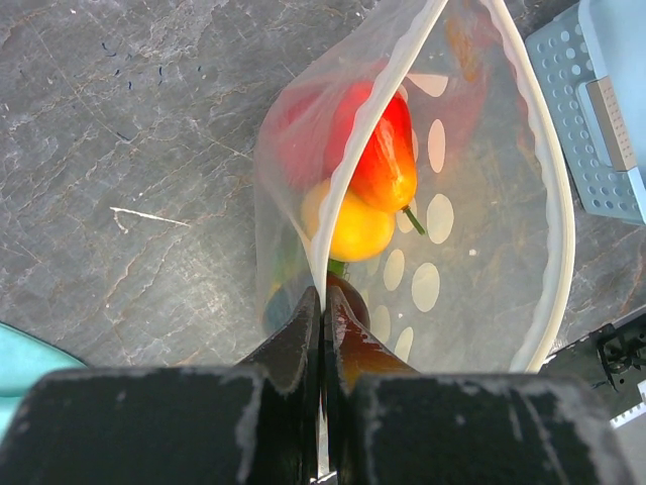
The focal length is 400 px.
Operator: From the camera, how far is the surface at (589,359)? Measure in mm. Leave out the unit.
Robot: 443
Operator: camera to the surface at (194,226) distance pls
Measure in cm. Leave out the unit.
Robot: 34.9
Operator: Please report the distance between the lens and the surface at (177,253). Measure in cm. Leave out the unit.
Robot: 35.0
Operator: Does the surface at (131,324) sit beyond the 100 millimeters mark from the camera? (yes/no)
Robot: yes
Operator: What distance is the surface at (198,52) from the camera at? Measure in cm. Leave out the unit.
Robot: 33.0
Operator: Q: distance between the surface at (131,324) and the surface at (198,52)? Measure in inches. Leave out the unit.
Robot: 9.6
